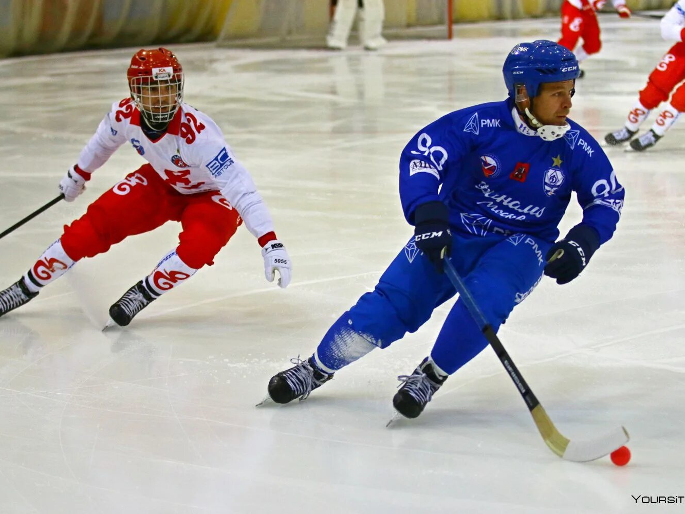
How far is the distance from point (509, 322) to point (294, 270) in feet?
5.11

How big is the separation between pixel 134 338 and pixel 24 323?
542 millimetres

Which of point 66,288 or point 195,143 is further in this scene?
point 66,288

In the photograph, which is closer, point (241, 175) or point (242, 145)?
point (241, 175)

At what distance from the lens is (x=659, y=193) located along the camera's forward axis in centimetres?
1081

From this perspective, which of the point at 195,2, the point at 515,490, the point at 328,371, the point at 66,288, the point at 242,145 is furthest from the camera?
the point at 195,2

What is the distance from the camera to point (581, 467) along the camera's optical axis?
4.77 m

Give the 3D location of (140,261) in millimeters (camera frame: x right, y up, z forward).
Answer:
(-882, -19, 8791)

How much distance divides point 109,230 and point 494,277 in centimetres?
229

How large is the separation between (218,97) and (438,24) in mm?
13480

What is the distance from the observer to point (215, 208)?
7.09 metres

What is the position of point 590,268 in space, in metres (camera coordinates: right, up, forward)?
(1.02, -0.05, 8.27)

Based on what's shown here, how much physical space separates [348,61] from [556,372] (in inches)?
754

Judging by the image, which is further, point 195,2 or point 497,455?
point 195,2

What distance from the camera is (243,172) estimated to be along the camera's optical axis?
21.8 feet

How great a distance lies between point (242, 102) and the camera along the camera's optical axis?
1799cm

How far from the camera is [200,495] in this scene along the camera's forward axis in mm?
4603

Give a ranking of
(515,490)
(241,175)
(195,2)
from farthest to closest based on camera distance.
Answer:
1. (195,2)
2. (241,175)
3. (515,490)

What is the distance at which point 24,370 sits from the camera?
627 centimetres

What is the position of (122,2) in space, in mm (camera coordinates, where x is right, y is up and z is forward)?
(-3136, 3623, 28651)

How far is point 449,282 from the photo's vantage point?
5.38m

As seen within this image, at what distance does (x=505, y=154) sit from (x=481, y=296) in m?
0.46

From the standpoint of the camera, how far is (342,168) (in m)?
12.2
